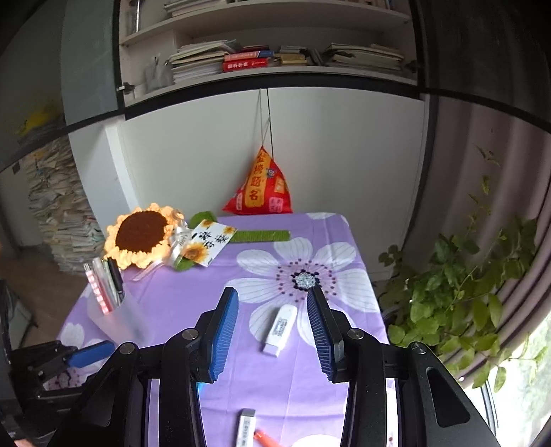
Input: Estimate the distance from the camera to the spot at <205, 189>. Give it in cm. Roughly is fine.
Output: About 72 cm
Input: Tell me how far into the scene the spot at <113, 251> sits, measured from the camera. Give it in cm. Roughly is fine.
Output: About 36 cm
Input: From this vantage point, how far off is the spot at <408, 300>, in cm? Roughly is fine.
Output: About 49 cm
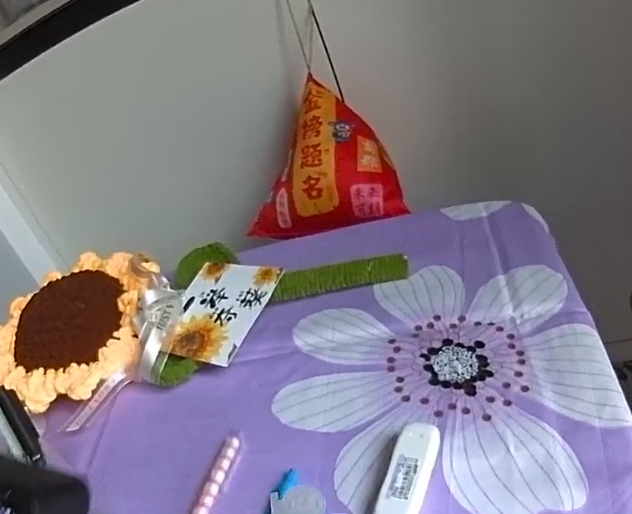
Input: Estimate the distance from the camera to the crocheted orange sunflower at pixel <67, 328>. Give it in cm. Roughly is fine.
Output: About 43 cm
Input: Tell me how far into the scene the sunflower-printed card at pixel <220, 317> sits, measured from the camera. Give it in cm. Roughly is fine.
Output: About 43 cm
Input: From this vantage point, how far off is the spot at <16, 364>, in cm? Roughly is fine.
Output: About 44 cm
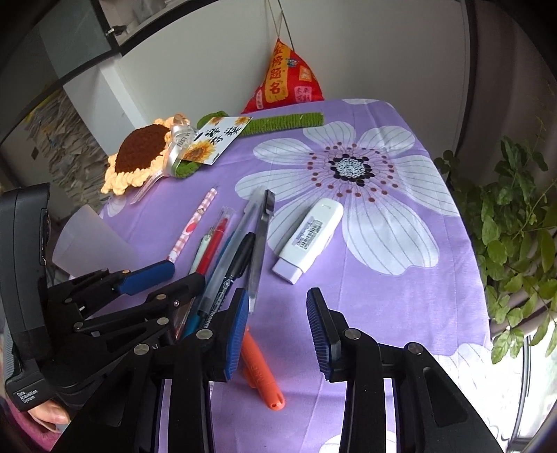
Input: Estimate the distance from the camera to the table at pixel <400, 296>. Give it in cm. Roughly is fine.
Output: About 13 cm
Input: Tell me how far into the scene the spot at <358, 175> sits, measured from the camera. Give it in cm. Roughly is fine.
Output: About 21 cm
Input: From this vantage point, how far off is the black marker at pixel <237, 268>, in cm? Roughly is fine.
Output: About 17 cm
